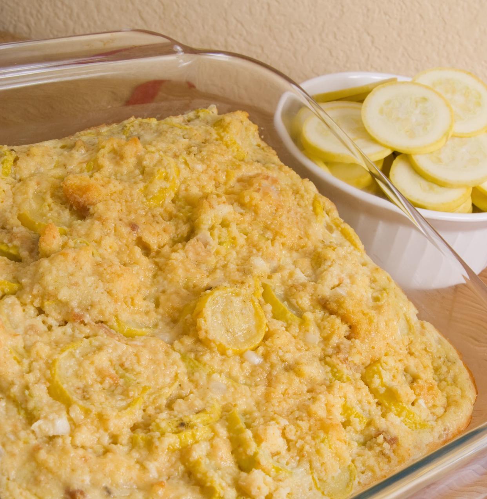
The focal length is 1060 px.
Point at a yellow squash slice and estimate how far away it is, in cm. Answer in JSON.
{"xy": [110, 374], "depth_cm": 46.1}
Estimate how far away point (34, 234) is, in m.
0.52
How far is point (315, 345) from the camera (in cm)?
50.7
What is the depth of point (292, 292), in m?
0.53
